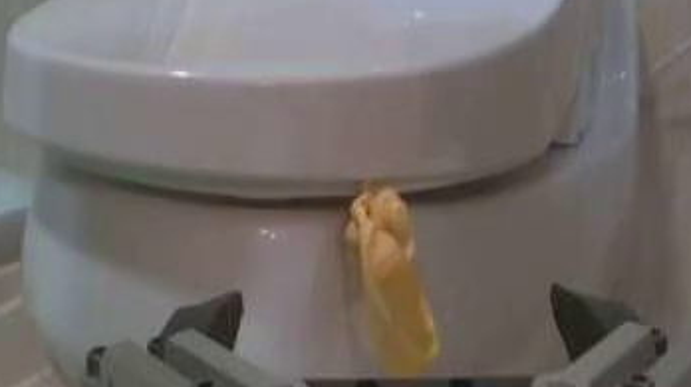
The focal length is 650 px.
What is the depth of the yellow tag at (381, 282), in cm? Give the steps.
True span ~ 2.9 cm
Edges: (359, 288), (417, 274)
Span in pixels = sqrt((417 - 359)**2 + (288 - 274)**2) = 60 px
Distance = focal length * true span / span in pixels = 650 * 2.9 / 60 = 31.4 cm
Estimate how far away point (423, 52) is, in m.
0.337
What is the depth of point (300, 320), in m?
0.314
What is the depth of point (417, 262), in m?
0.333
